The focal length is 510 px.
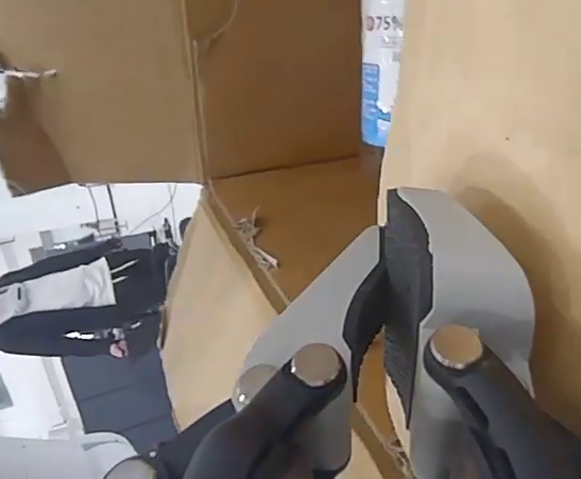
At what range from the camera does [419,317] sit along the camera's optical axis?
3.92 inches

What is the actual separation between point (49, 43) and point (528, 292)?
11.94 inches

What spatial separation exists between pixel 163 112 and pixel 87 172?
6.1cm

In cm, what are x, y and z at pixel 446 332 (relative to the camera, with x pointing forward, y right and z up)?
(8.5, 2.6, -1.6)

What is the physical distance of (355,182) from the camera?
0.33 metres

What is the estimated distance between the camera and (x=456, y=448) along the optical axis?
85 millimetres

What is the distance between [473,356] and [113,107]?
0.29 metres

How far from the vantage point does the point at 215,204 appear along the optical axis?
324mm

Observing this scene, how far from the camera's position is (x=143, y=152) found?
1.109 feet

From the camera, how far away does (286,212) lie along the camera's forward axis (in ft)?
1.00

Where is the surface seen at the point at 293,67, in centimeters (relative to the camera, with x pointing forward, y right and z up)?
(33.0, -0.1, 10.9)

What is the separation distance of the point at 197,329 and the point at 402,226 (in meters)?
0.23

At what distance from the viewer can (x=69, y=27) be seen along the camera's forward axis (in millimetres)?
303

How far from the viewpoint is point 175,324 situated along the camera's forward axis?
35.5cm

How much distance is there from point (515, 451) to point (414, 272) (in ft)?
0.15

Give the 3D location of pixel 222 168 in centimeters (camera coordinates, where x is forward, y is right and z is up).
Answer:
(34.4, -4.5, 4.5)

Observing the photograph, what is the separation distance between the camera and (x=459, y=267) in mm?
96
